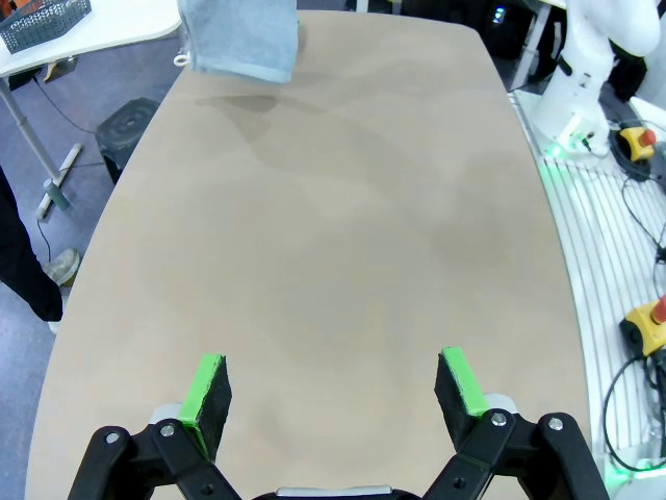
What's the range from the camera to the hanging pale blue towel at (x=237, y=41) in centimeters? Return JSON. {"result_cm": 43.1}
What's the length of the vector from the hanging pale blue towel at (x=237, y=41) to the surface at (x=79, y=89) in centimeters? Return JSON. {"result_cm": 250.8}
Using depth, how far is the surface at (x=130, y=15) from the surface at (x=489, y=27) in centimeters? Return JSON. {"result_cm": 242.6}
